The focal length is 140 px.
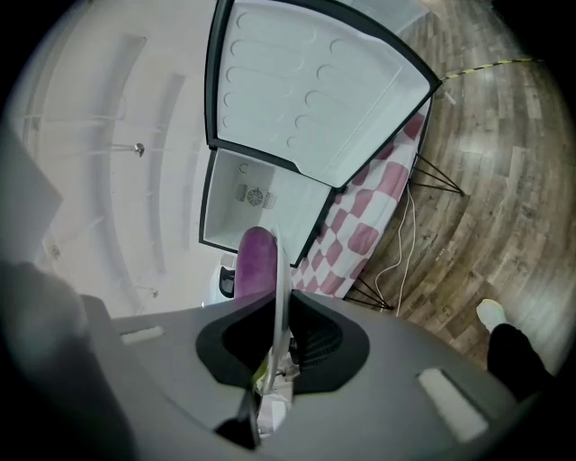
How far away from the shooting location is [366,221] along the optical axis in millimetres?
351

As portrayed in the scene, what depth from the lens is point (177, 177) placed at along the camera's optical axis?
2.950 m

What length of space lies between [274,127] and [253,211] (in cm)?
49.3

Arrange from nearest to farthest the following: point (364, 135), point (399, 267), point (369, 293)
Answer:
point (364, 135) → point (399, 267) → point (369, 293)

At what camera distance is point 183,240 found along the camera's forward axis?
3381 millimetres

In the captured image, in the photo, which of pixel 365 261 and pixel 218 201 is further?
pixel 218 201

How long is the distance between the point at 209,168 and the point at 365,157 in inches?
19.78

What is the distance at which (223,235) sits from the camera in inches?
24.46

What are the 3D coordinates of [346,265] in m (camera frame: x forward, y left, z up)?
(0.395, -0.180, -0.118)

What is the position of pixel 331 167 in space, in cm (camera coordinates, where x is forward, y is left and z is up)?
(36.6, -12.4, 17.5)

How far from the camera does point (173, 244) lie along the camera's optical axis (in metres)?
3.200

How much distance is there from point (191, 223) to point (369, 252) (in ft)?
14.140

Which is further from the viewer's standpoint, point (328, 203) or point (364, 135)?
point (328, 203)

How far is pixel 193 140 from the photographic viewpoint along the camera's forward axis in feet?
9.387

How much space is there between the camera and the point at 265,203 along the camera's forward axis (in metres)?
0.728

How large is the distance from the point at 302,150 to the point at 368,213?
0.838 ft

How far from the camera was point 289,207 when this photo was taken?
0.746 m

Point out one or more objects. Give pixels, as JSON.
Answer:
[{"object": "eggplant", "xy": [256, 262]}]
